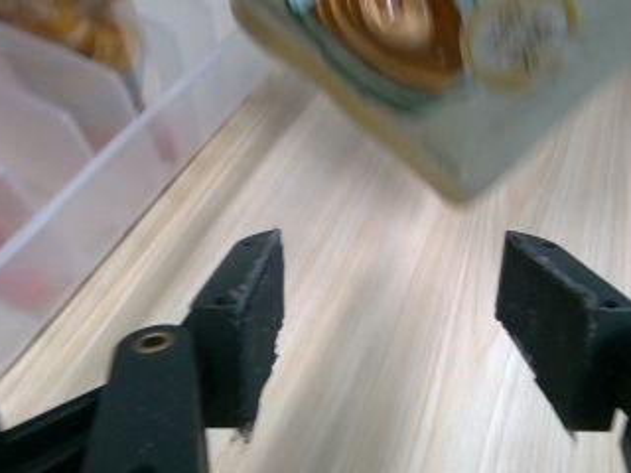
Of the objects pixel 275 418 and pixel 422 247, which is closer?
pixel 275 418

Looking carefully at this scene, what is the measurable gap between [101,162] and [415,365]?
0.13 m

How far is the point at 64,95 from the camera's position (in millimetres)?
174

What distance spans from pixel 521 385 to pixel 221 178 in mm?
161

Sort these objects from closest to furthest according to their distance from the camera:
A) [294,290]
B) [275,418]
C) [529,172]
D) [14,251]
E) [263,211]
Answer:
[14,251] < [275,418] < [294,290] < [263,211] < [529,172]

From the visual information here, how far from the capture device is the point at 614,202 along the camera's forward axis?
21.7 cm

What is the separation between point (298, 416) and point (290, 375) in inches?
0.59

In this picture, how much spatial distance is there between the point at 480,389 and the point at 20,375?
0.551 ft

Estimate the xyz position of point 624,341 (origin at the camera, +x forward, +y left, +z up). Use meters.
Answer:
(0.065, -0.051, -0.017)

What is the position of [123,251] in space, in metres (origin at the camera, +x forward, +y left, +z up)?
(0.187, 0.080, -0.006)

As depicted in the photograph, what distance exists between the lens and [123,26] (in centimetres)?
15.4

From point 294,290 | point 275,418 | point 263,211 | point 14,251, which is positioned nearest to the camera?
point 14,251

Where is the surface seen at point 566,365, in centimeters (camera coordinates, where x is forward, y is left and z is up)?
(7.3, -4.5, -2.3)

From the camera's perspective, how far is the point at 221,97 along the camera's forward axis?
0.21 m

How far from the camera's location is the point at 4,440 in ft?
0.19

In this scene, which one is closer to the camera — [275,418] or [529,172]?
[275,418]

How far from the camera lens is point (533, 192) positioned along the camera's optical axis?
0.714 feet

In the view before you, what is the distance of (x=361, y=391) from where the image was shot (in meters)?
0.16

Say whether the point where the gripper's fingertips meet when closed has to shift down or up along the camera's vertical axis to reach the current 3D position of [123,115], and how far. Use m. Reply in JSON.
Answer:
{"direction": "up", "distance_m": 0.051}

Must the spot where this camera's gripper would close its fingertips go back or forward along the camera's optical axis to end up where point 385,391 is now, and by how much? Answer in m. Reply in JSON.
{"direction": "forward", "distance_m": 0.049}

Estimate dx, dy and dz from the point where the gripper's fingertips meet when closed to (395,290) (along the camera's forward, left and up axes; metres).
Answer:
(0.072, -0.014, -0.017)

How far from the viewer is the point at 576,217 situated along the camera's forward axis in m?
0.21

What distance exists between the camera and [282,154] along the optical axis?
0.22 meters

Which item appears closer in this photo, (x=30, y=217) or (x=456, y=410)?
(x=30, y=217)

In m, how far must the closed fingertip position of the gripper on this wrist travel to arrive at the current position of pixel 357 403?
0.07

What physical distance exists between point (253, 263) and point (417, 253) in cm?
12.2

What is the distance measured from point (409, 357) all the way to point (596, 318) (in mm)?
108
